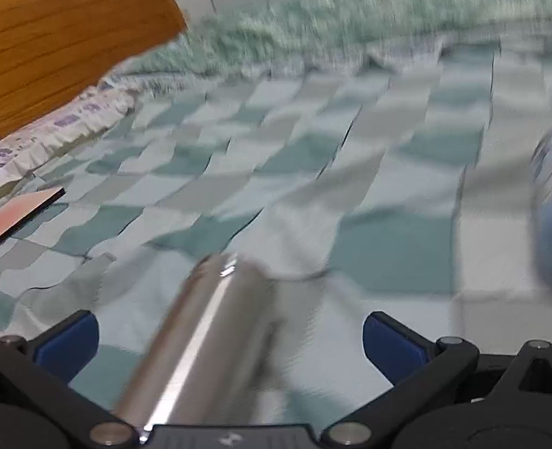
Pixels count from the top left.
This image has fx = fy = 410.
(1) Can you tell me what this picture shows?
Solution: A gripper with two dark blue-padded fingers is above a green, grey and white checked cloth, with a shiny silver cylindrical object between the fingers and a few other items around the edges.
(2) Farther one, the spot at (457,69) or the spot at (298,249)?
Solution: The spot at (457,69)
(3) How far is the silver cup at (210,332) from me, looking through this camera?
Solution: 21.7 cm
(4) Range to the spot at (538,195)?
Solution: 24.5 cm
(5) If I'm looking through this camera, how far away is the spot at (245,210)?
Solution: 42.5 cm
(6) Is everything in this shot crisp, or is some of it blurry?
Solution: Some of it is blurry, including the shiny metal object and much of the cloth.
